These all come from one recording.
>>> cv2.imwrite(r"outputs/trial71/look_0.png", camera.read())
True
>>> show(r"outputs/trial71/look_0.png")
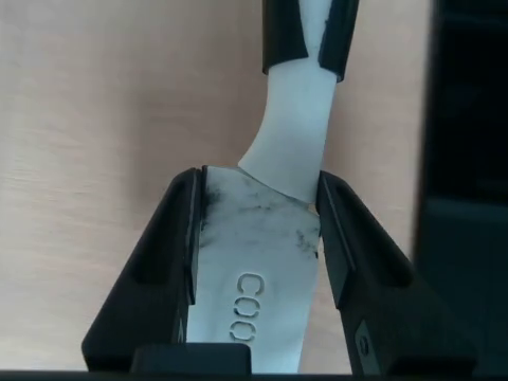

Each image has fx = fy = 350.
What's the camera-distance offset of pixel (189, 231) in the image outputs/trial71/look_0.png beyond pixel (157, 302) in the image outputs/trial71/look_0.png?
22 mm
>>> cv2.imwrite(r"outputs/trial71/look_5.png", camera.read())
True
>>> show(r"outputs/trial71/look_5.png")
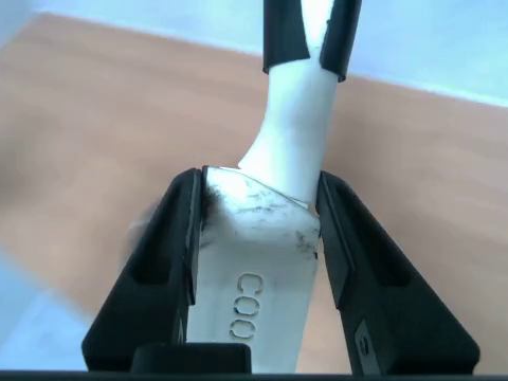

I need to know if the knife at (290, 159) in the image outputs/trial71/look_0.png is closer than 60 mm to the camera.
no
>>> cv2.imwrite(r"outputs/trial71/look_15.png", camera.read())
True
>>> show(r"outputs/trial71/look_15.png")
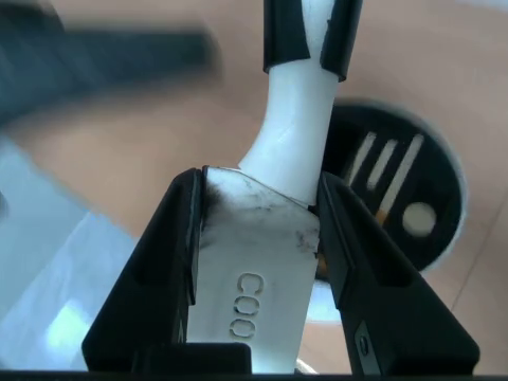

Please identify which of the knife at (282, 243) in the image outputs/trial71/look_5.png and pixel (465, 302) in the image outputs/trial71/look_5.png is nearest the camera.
the knife at (282, 243) in the image outputs/trial71/look_5.png
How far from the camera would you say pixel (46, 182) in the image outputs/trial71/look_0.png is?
164 mm
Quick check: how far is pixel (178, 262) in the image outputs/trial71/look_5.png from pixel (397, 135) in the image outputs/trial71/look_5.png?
568 mm
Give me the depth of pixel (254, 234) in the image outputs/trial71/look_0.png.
118 mm
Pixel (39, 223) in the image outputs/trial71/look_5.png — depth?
590 mm
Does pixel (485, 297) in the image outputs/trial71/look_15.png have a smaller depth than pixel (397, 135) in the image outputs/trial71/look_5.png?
yes
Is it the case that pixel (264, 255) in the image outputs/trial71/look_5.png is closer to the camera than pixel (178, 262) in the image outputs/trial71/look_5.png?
no
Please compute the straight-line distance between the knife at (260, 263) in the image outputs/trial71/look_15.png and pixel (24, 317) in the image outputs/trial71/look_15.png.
1560 mm
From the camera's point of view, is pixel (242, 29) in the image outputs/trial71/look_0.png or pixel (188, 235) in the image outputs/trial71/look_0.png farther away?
pixel (242, 29) in the image outputs/trial71/look_0.png
